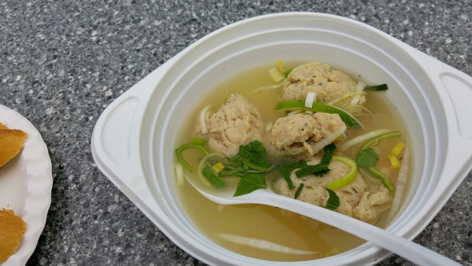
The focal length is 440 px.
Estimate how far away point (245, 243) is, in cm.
23.9
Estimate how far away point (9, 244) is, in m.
0.233
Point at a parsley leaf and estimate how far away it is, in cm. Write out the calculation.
Location: (250, 184)
Edges: (232, 195), (264, 177)
Size in the image = sqrt((264 - 232)**2 + (195 - 177)**2) = 37 px
Real size ~ 2.0 cm
Distance = focal length * real size / size in the image = 440 * 2.0 / 37 = 23.8 cm
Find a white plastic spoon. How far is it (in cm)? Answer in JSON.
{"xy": [371, 236], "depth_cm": 18.8}
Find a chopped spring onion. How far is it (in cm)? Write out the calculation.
Location: (319, 108)
Edges: (279, 102), (359, 122)
Size in the image = sqrt((359 - 279)**2 + (122 - 102)**2) = 82 px
Real size ~ 4.8 cm
Distance = focal length * real size / size in the image = 440 * 4.8 / 82 = 25.8 cm
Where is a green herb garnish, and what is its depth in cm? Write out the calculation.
Location: (320, 166)
Edges: (297, 177), (336, 148)
Size in the image = sqrt((336 - 297)**2 + (177 - 148)**2) = 49 px
Real size ~ 2.6 cm
Distance = focal length * real size / size in the image = 440 * 2.6 / 49 = 23.3 cm
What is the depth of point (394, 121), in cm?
26.6
